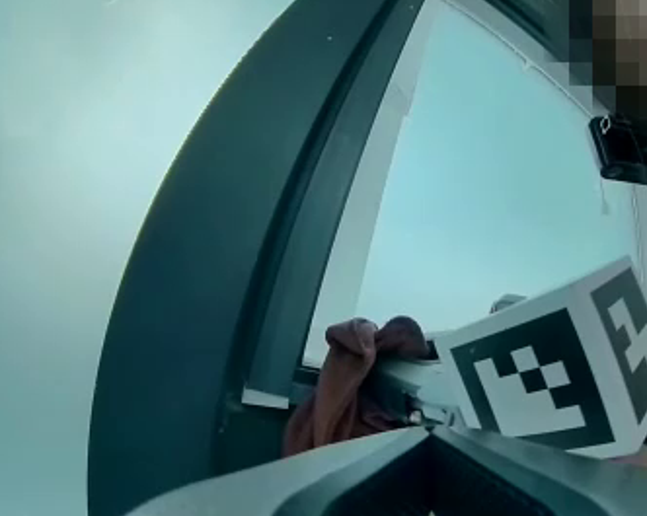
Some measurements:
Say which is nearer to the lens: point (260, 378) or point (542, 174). point (260, 378)
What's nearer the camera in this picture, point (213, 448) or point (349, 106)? point (213, 448)
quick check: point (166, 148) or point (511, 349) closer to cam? point (511, 349)
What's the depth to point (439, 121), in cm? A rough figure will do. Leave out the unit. 40
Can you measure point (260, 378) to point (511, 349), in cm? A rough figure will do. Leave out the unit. 17
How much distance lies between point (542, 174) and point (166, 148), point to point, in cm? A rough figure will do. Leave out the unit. 56
